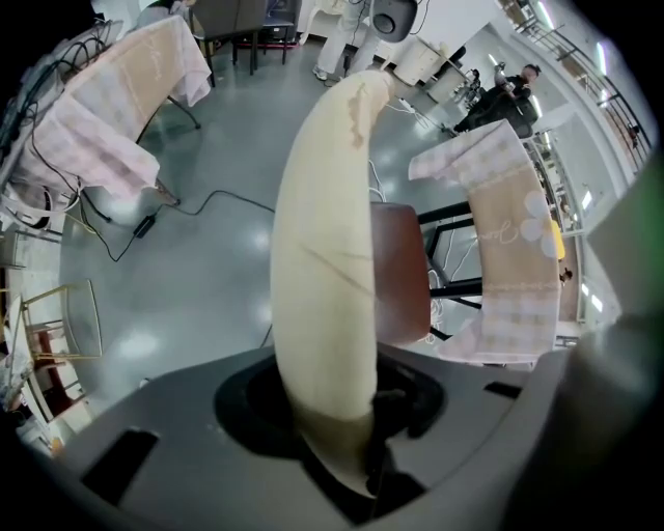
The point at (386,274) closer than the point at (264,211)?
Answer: Yes.
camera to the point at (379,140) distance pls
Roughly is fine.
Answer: 96cm, roughly.
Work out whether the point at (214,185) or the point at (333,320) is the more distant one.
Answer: The point at (214,185), I'd say.
